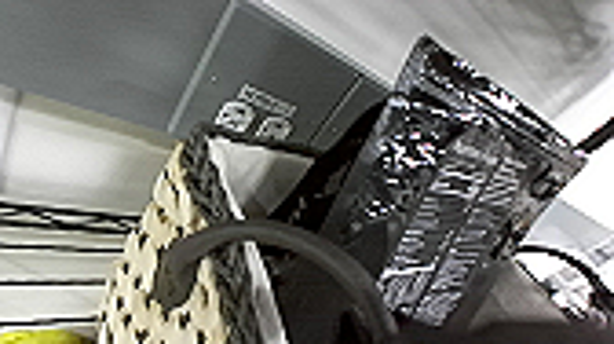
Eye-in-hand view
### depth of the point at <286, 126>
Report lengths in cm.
32.3

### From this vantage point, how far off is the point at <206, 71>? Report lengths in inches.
10.2

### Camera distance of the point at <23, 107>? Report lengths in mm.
271

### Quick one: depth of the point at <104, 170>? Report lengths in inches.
13.3

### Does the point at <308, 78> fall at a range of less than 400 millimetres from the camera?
Yes

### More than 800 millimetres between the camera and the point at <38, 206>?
No

